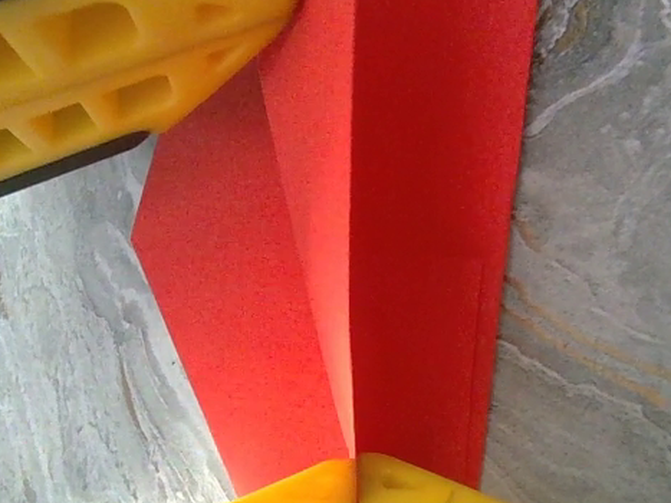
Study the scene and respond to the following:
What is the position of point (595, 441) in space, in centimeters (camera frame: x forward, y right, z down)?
(7.7, 3.7, 2.7)

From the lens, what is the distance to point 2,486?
0.181 metres

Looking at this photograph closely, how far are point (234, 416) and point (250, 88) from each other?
72mm

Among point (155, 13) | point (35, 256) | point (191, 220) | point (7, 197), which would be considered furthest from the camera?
point (7, 197)

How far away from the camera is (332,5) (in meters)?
0.085

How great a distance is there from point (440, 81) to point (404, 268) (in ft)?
0.098

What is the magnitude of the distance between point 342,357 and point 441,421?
0.020 metres

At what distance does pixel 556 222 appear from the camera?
0.283 ft

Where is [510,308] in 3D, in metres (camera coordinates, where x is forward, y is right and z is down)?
(0.088, 0.028, 0.009)

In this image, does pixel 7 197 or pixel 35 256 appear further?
pixel 7 197

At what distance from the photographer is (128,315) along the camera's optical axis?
0.505ft

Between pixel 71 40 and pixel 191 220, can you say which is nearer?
pixel 71 40

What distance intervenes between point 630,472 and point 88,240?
15.7 cm

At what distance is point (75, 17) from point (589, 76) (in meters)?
0.074

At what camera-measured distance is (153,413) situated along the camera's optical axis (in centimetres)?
13.9

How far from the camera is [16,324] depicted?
19.5 centimetres

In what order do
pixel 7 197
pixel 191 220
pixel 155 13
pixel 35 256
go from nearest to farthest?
pixel 155 13, pixel 191 220, pixel 35 256, pixel 7 197

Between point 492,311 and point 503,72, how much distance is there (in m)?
0.038

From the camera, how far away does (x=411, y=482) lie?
7.8 cm

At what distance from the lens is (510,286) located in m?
0.089

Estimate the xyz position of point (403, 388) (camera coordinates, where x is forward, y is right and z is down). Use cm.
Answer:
(8.9, 1.1, 2.2)

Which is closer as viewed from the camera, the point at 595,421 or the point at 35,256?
the point at 595,421

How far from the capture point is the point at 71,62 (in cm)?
7.3
